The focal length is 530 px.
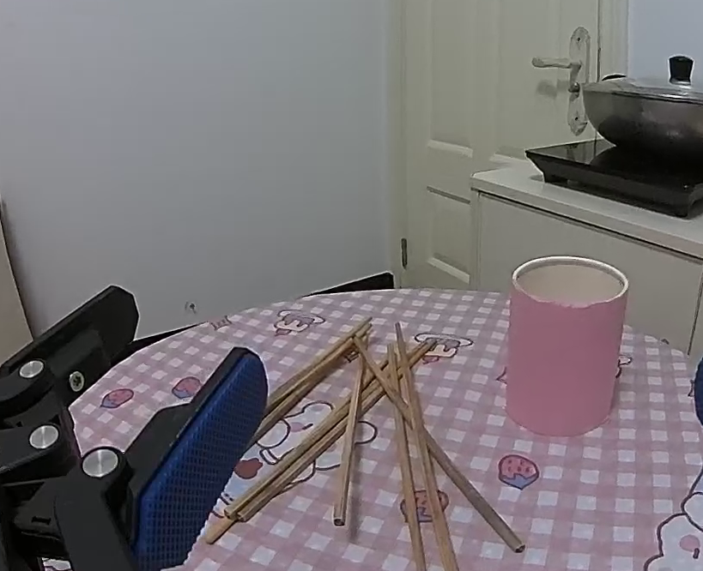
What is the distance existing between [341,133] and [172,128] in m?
0.585

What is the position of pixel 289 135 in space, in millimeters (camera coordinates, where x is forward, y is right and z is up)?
(1706, -216, 484)

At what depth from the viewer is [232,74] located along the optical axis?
1.547 m

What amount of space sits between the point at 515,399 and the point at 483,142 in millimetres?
1204

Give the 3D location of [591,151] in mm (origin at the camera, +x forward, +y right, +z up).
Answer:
(731, 364, 202)

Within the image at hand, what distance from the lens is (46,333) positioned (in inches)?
4.96

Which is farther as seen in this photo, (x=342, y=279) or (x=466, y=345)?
(x=342, y=279)

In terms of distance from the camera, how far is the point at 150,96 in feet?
4.805

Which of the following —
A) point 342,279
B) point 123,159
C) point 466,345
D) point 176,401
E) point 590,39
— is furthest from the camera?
point 342,279

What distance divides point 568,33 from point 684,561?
116.1 cm

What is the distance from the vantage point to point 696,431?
1.017 ft

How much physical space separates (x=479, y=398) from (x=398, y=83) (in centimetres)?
153.9

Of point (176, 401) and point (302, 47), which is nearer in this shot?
point (176, 401)

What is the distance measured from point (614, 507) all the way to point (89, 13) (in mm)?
1661

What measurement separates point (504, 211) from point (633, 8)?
611 millimetres

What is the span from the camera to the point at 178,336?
0.516m

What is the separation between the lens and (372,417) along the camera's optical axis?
15.31 inches

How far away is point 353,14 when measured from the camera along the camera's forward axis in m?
1.626

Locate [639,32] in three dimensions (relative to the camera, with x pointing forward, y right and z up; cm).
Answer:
(88.6, 58.3, 52.2)

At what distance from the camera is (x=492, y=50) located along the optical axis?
50.80 inches

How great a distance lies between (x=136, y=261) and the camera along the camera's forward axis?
1626 millimetres

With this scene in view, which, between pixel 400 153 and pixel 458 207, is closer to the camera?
pixel 458 207

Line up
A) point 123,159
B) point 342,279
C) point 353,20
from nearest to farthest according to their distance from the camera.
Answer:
point 123,159, point 353,20, point 342,279
